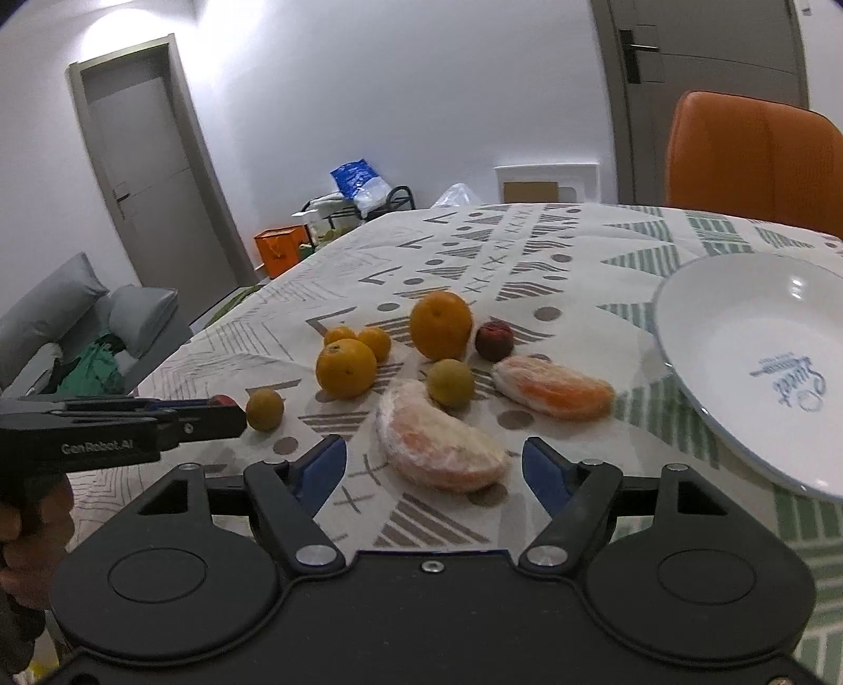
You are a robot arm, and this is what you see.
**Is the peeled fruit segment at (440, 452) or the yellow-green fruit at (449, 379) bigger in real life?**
peeled fruit segment

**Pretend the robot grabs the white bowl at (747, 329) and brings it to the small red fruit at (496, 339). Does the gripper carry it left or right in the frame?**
left

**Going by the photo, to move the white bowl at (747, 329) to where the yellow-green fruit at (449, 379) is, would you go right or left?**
left

